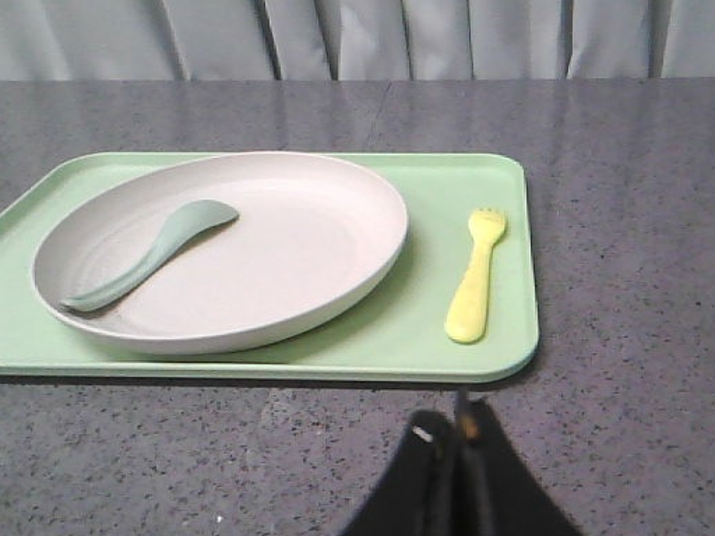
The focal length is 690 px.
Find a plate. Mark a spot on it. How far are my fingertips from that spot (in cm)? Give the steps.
Where the fingertips would meet: pixel (457, 461), depth ≈ 11.7 cm
Plate: pixel (319, 233), depth ≈ 47.7 cm
Ahead = object depth − fingertip depth = 47.7 − 11.7 = 36.0 cm
Right of the fingertips ≈ -8.6 cm
Down from the fingertips ≈ -5.9 cm
Total distance = √(ahead² + right² + down²) = √(36.0² + (-8.6)² + (-5.9)²) = 37.5 cm
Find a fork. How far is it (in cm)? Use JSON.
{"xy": [467, 316], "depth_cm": 38.8}
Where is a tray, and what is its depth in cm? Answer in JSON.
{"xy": [390, 338], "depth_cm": 38.4}
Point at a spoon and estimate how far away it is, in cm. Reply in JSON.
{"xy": [194, 218], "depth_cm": 47.0}
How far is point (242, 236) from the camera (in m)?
0.474
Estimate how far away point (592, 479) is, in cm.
30.1
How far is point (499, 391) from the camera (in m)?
0.349
